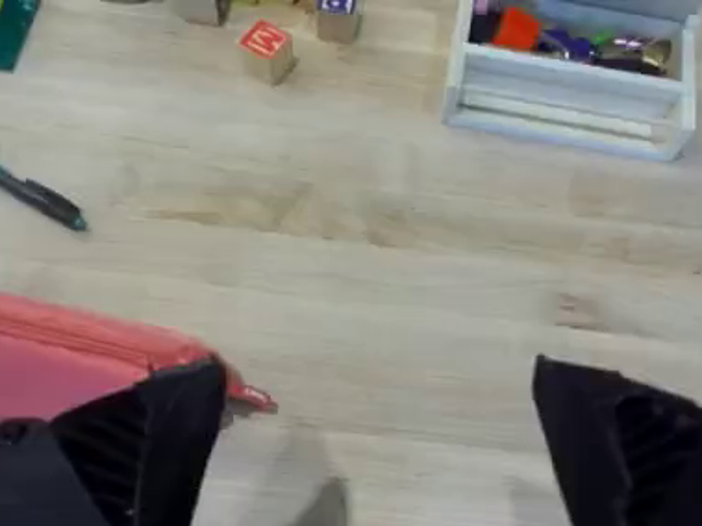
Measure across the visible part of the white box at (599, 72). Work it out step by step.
Actual size ≈ 18.3 cm
Edge pixels: (451, 60), (695, 81)
Size in the image = √((695 - 451)² + (81 - 60)²) = 245 px
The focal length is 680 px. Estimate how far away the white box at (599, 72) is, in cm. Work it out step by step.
Distance = focal length · actual size / size in the image = 680 · 18.3 / 245 = 50.8 cm
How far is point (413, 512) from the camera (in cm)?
41.9
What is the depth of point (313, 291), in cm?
46.9
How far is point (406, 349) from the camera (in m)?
0.458
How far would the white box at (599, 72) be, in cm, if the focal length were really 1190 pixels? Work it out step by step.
Distance = focal length · actual size / size in the image = 1190 · 18.3 / 245 = 88.9 cm
